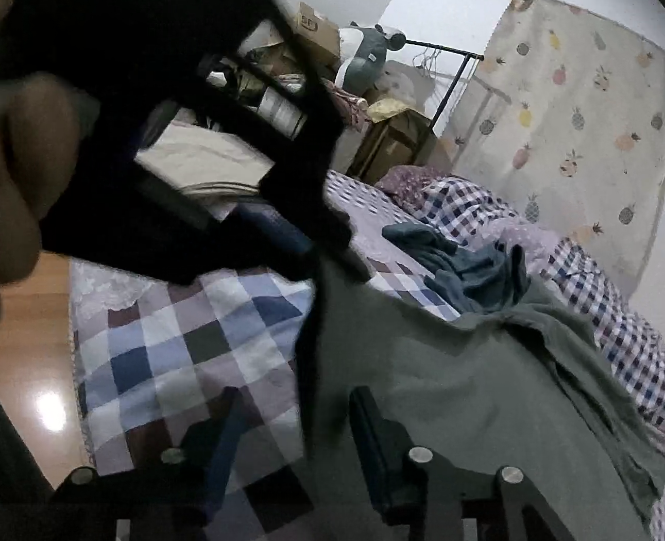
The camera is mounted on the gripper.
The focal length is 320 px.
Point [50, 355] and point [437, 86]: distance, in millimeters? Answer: 1991 mm
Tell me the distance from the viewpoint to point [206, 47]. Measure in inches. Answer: 2.6 in
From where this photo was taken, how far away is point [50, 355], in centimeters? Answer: 52.3 cm
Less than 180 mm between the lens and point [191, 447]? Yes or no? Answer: Yes
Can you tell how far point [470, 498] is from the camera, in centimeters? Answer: 5.9 cm
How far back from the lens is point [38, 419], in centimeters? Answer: 39.4 cm
